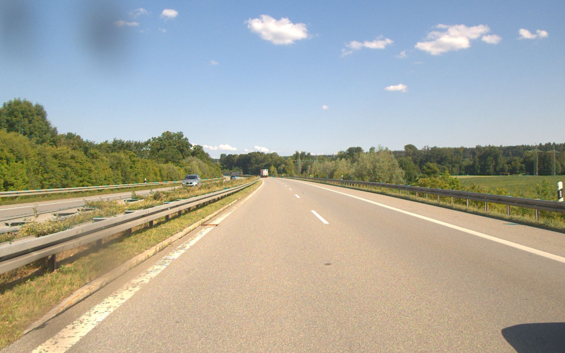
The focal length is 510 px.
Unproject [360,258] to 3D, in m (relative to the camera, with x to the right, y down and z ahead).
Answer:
(1.44, 1.45, 9.31)

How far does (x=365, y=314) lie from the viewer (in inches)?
221

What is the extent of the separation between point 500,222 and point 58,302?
13.3m

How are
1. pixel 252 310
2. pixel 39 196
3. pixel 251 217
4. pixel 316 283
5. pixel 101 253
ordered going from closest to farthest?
1. pixel 252 310
2. pixel 316 283
3. pixel 101 253
4. pixel 251 217
5. pixel 39 196

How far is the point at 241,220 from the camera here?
686 inches

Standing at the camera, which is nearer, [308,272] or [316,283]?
[316,283]

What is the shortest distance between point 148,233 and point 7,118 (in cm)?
6144

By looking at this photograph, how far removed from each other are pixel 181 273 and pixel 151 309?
2.37 meters

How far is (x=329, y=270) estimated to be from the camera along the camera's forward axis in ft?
27.2

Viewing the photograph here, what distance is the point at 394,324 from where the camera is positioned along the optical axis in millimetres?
5248

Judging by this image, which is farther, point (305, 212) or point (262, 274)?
point (305, 212)

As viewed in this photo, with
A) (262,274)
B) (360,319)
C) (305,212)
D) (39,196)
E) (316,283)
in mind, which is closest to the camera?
(360,319)

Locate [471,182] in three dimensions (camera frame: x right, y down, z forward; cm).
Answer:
(1203, 35, 3202)

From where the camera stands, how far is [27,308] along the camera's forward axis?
5637mm

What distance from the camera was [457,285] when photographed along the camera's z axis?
23.3 feet

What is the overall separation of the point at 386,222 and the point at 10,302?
12056 mm

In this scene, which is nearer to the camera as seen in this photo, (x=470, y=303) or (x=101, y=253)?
(x=470, y=303)

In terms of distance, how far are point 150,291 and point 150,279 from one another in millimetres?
754

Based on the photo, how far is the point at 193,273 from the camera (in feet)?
26.6

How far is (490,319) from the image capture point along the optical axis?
5.46 m

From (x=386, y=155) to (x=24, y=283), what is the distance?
229ft

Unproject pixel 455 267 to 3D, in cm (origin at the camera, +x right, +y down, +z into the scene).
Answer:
(292, 146, 846)

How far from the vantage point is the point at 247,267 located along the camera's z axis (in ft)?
28.2
